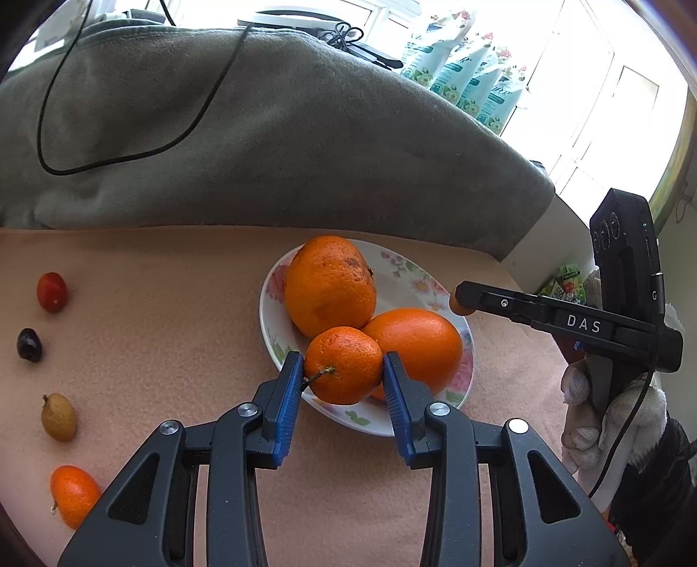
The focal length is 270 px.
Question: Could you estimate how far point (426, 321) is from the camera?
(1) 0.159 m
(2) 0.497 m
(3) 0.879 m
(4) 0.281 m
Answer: (1)

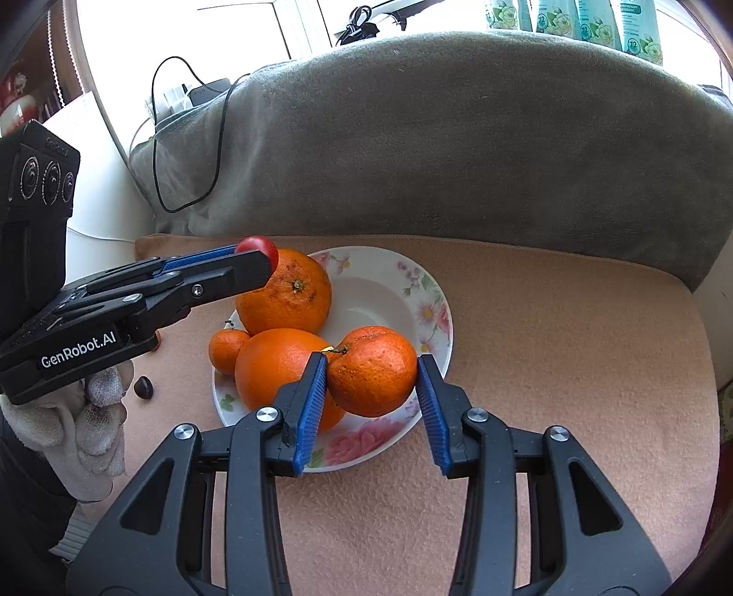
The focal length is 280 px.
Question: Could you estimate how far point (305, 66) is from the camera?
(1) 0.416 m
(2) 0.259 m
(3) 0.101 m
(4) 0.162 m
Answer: (4)

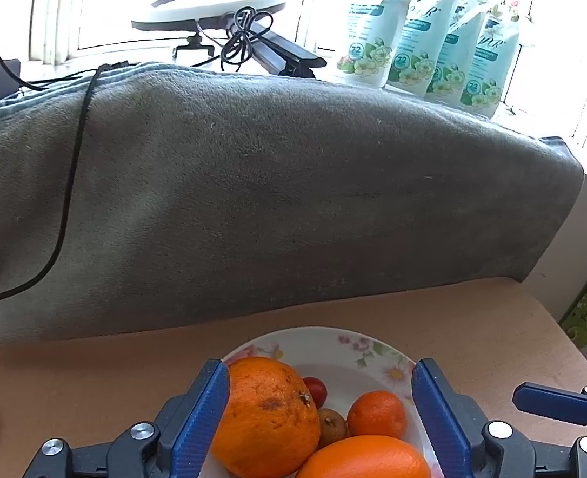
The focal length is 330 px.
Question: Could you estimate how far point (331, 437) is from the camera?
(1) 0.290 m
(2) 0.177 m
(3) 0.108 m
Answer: (2)

